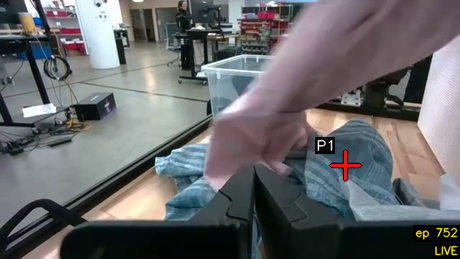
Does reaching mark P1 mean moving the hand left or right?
Right.
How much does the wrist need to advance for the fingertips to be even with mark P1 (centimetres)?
10.9 cm.
